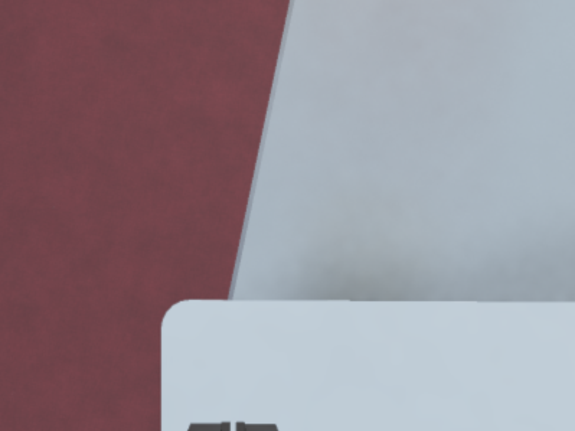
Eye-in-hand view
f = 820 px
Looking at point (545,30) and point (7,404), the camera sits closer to point (545,30).
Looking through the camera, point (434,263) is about 0.9 feet away.
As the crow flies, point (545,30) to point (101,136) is 3.5 feet.
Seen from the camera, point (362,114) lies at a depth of 1.0 feet.
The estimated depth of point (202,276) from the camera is 4.1 feet.
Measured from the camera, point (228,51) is 4.1 feet away.
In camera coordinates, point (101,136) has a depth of 4.2 feet.
